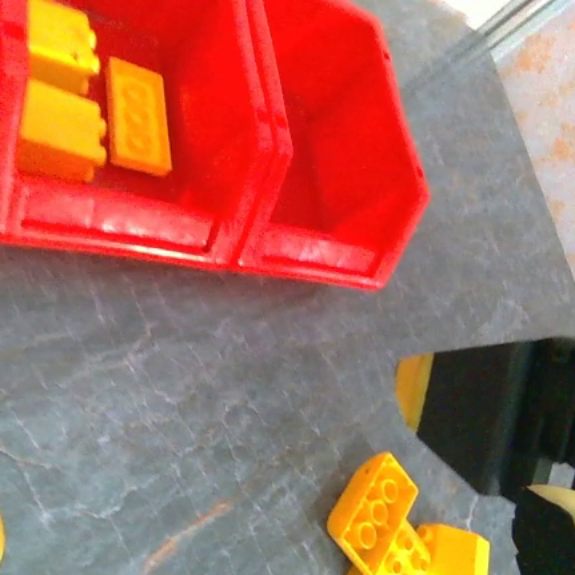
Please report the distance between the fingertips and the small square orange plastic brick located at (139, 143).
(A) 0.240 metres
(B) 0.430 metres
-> (A)
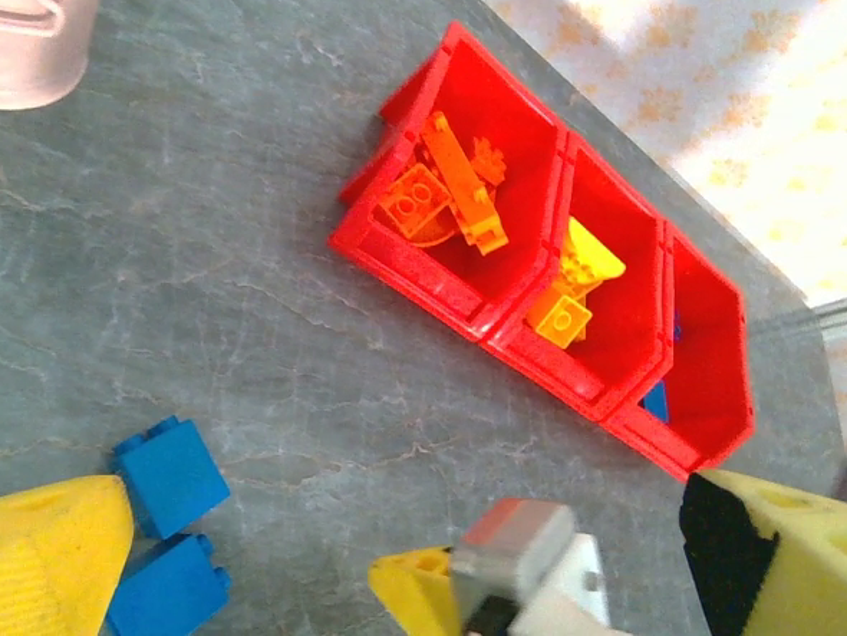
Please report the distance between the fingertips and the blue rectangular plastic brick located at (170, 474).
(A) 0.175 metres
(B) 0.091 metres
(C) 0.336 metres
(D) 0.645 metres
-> (A)
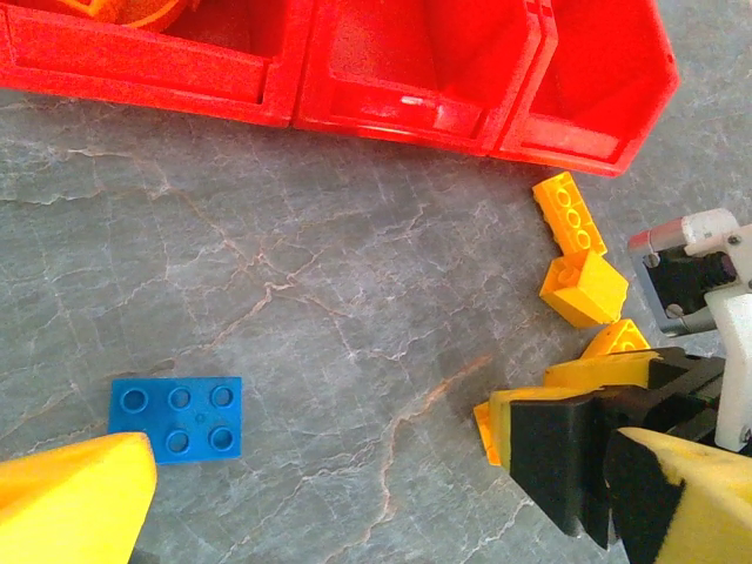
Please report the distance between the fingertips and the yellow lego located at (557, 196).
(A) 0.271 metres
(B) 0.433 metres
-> (A)
